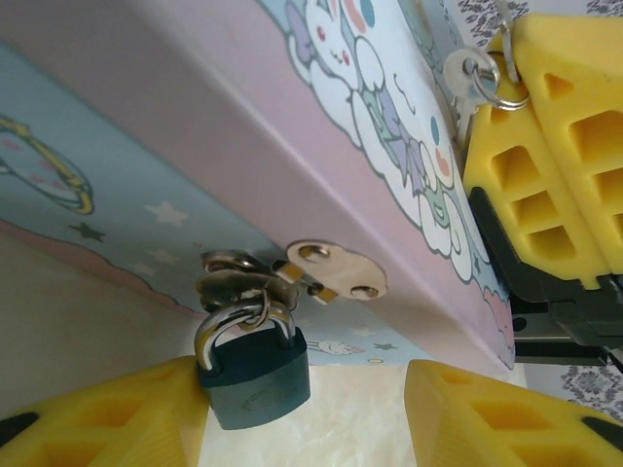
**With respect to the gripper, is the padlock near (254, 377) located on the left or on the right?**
left

